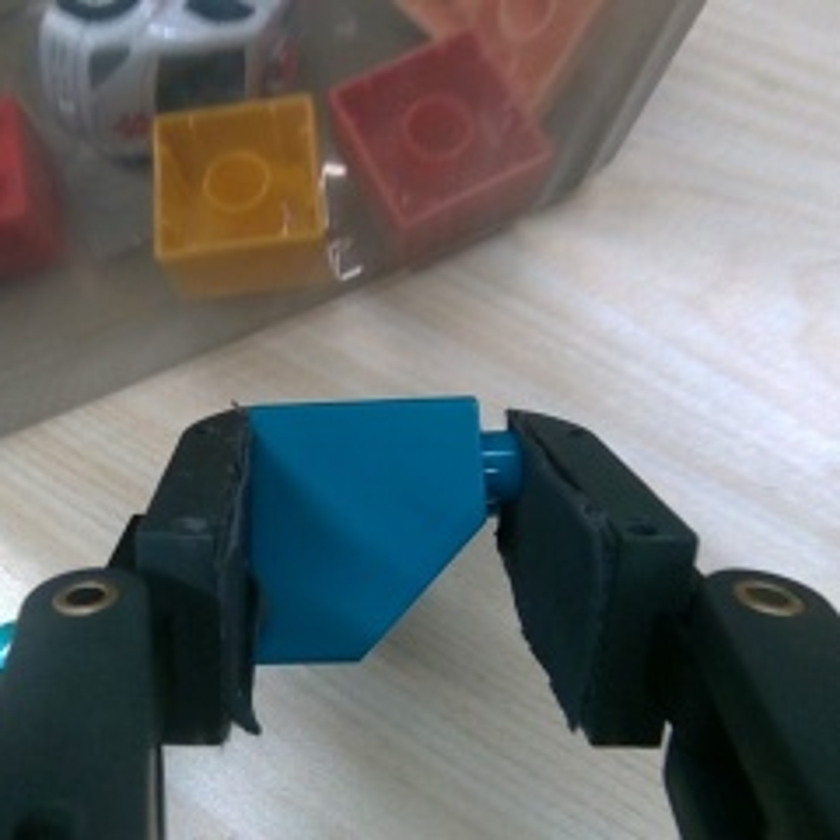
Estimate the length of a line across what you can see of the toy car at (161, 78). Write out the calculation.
True size ≈ 4.9 cm
Opposite edges: (43, 78), (292, 78)
Size in pixels = 292 − 43 = 249 px
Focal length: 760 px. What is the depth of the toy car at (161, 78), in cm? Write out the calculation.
Depth = focal length × true size ÷ size in pixels = 760 × 4.9 ÷ 249 = 15.0 cm
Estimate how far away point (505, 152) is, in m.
0.136
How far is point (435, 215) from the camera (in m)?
0.142
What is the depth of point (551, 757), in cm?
13.3
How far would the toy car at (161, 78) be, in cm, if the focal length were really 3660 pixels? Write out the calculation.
Depth = focal length × true size ÷ size in pixels = 3660 × 4.9 ÷ 249 = 72.0 cm
